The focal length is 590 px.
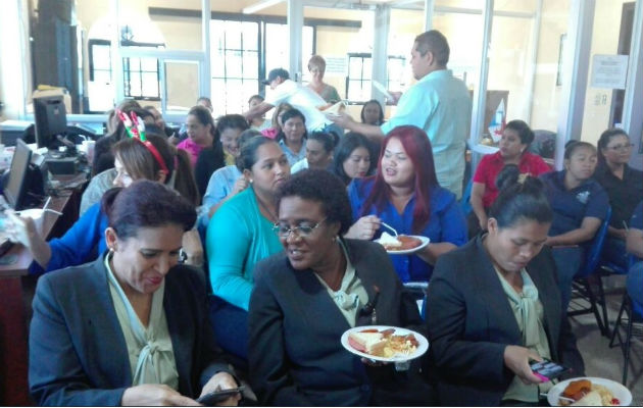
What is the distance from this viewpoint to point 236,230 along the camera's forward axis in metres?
2.18

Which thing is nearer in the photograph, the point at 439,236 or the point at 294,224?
the point at 294,224

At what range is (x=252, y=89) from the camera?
9.16 meters

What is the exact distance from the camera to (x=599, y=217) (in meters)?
3.40

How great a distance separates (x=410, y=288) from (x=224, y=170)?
1490 mm

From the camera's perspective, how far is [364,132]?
3268 mm

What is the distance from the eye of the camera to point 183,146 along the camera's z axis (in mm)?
4414

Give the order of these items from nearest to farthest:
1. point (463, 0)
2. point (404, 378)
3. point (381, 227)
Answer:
1. point (404, 378)
2. point (381, 227)
3. point (463, 0)

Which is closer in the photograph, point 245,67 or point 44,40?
point 44,40

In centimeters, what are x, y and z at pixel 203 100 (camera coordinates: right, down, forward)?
(-131, -115, 656)

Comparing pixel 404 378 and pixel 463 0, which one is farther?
pixel 463 0

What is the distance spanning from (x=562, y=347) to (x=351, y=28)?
23.6 ft

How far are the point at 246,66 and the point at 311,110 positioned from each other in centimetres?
537

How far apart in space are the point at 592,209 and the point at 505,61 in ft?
10.2

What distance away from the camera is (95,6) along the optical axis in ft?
24.4

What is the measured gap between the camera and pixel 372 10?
767 cm

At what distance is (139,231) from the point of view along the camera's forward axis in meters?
1.46

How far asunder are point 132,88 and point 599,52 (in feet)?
17.4

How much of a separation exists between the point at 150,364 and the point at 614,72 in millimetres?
4355

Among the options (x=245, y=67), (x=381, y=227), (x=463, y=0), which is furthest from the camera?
(x=245, y=67)

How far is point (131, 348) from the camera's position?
147 cm

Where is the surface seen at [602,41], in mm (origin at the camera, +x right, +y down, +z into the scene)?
(2189, -1267, 4613)

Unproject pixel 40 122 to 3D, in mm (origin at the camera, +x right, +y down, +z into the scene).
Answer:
(-2265, -654, 4773)
